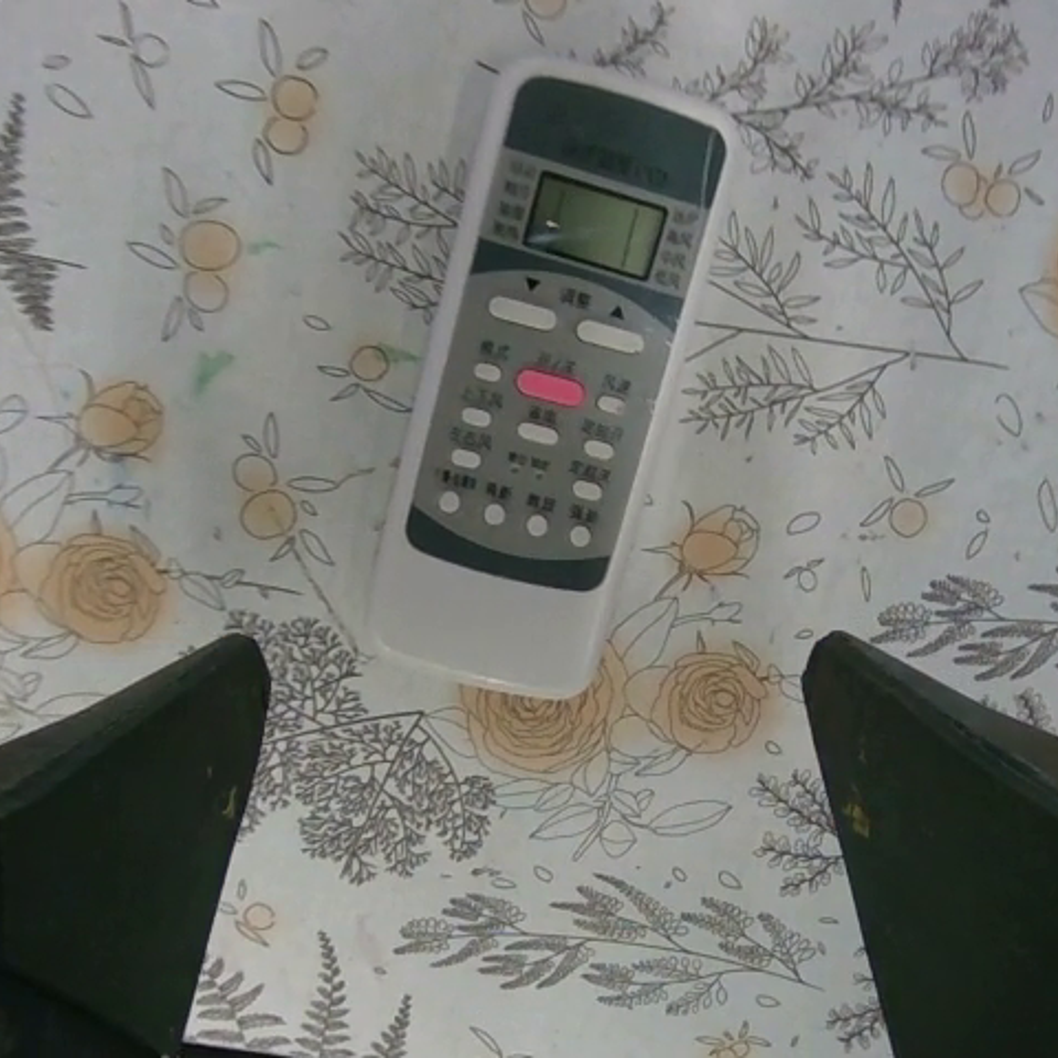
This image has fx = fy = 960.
Range to the white plastic oblong remote control?

Depth: 19.4 cm.

Find the true width of the white plastic oblong remote control.

Somewhere near 5.2 cm.

How long is the white plastic oblong remote control?

Looks like 13.2 cm.

